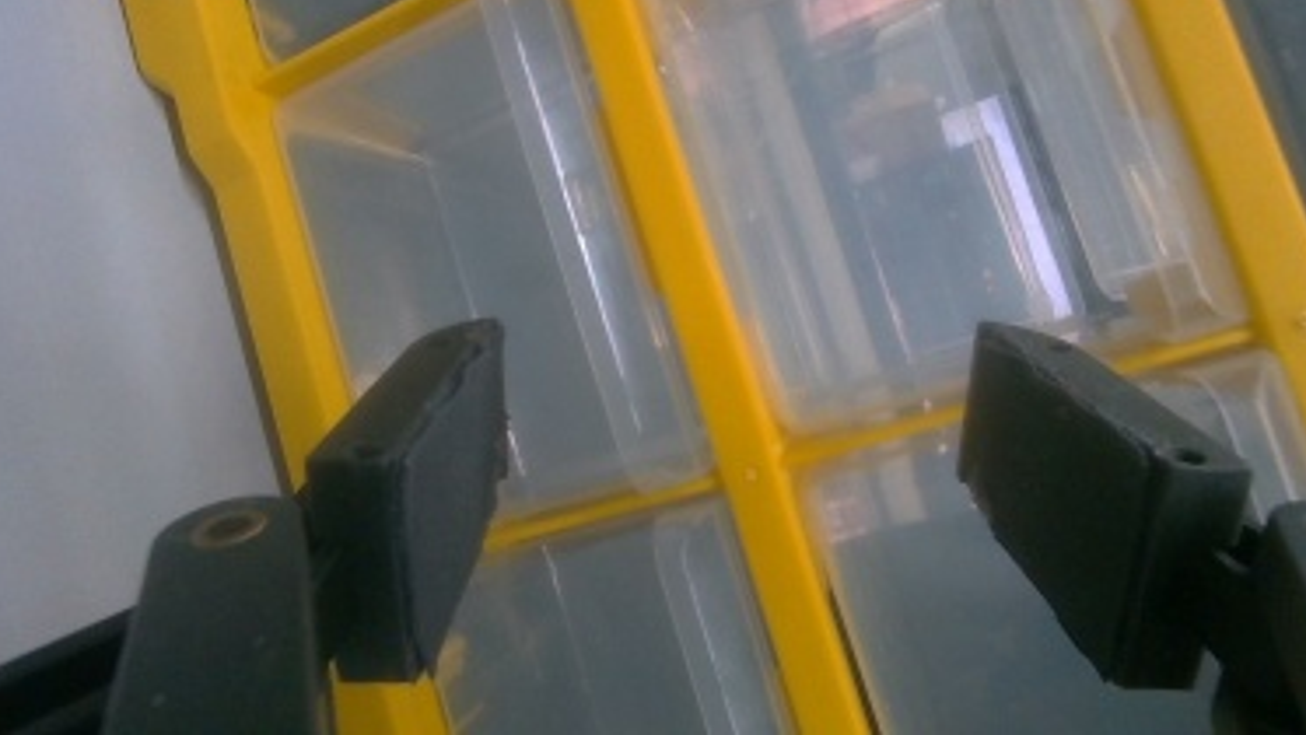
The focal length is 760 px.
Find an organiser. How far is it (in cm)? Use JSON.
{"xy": [449, 166], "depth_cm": 17.7}
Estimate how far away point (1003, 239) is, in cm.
14.5
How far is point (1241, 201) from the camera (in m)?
0.124
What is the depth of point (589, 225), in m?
0.155
